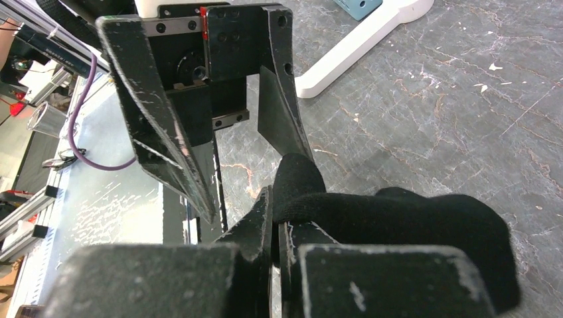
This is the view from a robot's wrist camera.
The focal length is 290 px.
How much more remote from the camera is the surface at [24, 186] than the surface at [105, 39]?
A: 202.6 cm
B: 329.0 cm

B

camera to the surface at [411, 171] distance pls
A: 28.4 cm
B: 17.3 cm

A

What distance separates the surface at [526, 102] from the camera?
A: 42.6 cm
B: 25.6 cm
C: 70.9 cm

B

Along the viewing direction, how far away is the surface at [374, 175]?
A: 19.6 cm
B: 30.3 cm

B

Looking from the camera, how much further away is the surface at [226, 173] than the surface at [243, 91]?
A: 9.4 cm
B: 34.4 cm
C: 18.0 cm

C

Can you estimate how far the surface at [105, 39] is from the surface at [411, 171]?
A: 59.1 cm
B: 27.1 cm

B

